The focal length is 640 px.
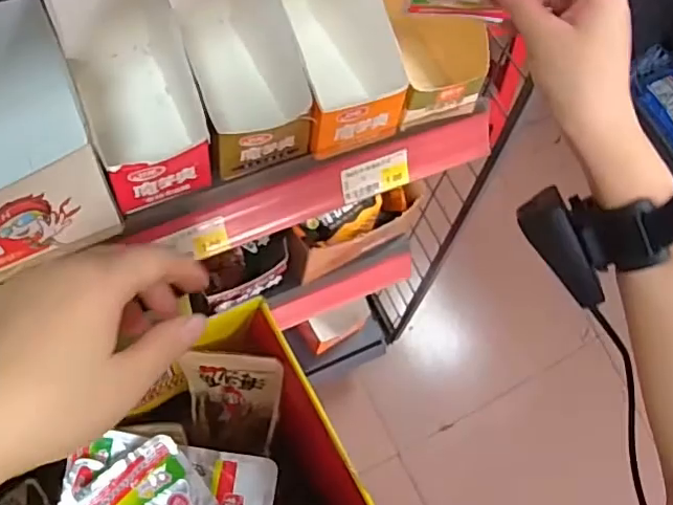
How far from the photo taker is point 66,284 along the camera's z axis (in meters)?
0.235

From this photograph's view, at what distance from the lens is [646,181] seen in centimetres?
30.3

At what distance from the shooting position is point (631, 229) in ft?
1.020

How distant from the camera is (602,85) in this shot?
0.985 ft

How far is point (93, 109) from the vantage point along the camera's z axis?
48.2 cm

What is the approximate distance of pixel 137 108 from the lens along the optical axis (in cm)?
48.8

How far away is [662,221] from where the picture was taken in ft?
0.988

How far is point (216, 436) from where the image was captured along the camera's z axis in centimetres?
41.0

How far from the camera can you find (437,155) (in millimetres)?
536
